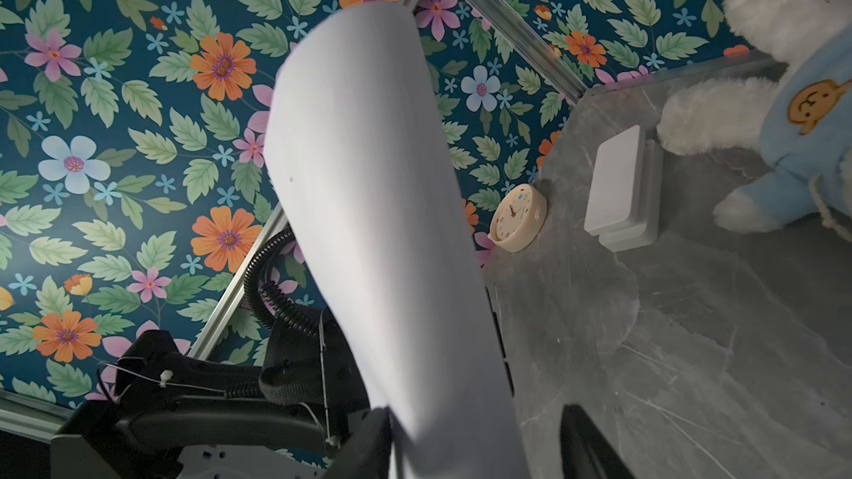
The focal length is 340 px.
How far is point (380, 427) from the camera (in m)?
0.083
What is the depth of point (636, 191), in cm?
40.6
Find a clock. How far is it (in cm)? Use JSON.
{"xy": [520, 216], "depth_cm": 63.5}
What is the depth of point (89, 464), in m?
0.268
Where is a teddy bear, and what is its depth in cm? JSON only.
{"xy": [843, 125], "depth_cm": 22.5}
